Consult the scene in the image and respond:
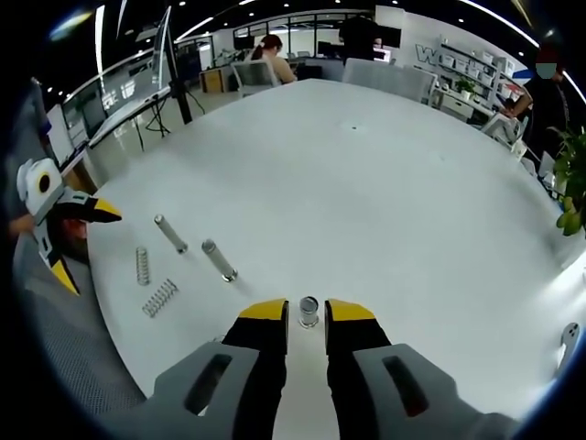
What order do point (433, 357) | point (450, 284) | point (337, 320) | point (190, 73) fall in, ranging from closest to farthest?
point (337, 320), point (433, 357), point (450, 284), point (190, 73)

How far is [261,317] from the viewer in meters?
0.081

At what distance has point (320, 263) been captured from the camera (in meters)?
0.192

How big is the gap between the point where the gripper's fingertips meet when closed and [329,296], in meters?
0.050

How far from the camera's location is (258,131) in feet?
1.333

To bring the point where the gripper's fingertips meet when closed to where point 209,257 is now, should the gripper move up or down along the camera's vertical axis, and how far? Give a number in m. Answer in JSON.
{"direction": "up", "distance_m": 0.029}

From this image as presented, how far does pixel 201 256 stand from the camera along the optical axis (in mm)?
198

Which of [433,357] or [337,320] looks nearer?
[337,320]

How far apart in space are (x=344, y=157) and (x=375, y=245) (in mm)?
180

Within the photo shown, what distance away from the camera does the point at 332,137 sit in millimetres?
377

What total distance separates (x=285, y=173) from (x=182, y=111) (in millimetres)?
595

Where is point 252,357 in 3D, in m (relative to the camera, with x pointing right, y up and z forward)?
(-0.017, -0.050, 0.054)

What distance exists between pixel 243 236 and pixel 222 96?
4.639m

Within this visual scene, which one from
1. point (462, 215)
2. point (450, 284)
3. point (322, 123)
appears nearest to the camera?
point (450, 284)

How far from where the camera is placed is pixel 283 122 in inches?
17.22

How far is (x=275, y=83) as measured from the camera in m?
1.542

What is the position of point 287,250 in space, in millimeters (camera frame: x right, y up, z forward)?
(-14, -37, 203)

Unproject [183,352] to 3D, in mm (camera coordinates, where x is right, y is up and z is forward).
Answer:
(-112, -130, 125)

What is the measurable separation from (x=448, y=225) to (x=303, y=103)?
1.803 feet

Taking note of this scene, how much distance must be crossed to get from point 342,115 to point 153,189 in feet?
1.619

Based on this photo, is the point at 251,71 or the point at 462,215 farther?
the point at 251,71

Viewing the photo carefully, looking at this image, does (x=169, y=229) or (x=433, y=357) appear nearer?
(x=433, y=357)

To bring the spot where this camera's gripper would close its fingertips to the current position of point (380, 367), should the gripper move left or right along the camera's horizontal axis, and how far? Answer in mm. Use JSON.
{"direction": "right", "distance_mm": 22}

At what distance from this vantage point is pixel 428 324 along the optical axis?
5.45 inches

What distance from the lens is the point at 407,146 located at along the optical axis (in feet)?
1.200

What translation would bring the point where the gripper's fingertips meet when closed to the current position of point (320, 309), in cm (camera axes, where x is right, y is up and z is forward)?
(1.3, -2.2, 3.5)

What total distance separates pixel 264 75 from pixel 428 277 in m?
1.912
